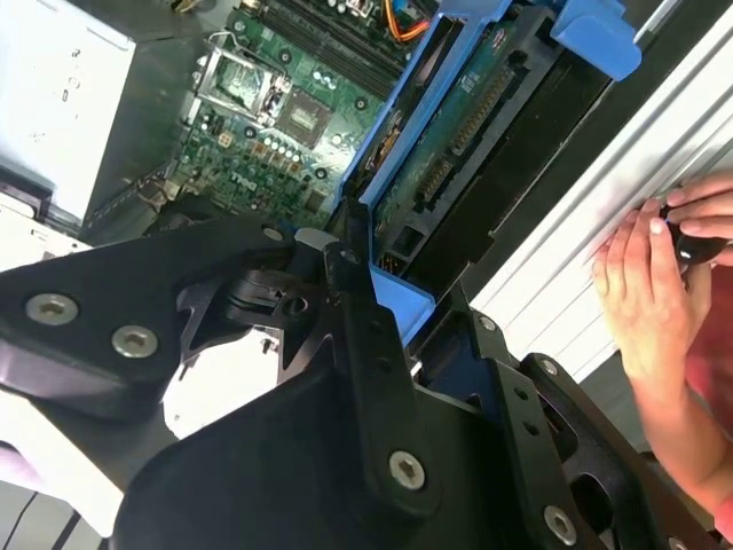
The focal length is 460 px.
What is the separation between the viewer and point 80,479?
0.061 metres

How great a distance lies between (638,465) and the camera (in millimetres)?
92

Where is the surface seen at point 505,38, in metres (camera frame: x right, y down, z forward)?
(0.036, -0.059, 0.113)

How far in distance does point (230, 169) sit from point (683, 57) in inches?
14.07

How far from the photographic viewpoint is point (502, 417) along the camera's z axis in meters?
0.085

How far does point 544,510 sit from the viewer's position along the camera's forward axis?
6.8cm

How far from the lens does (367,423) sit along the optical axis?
0.067 m

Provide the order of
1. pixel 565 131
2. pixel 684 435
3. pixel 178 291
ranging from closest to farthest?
pixel 178 291 → pixel 565 131 → pixel 684 435

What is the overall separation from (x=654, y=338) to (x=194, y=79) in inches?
19.46

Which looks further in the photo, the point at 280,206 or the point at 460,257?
the point at 280,206

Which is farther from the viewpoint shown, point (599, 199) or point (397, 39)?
point (599, 199)

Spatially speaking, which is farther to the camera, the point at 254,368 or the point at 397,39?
the point at 254,368

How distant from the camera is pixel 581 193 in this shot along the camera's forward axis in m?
0.452

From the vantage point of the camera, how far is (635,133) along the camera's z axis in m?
0.421

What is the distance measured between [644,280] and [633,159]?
116 mm

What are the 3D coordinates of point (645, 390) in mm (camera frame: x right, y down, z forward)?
(309, 129, 494)

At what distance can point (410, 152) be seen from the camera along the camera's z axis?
14.5 centimetres

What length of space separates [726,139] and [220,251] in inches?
19.93

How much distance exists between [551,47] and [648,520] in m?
0.099

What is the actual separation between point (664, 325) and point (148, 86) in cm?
49.6

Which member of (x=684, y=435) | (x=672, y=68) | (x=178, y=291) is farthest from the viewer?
(x=684, y=435)

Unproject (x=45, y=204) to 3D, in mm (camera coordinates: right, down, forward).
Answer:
(-216, -46, 305)

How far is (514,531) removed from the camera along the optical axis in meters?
0.066
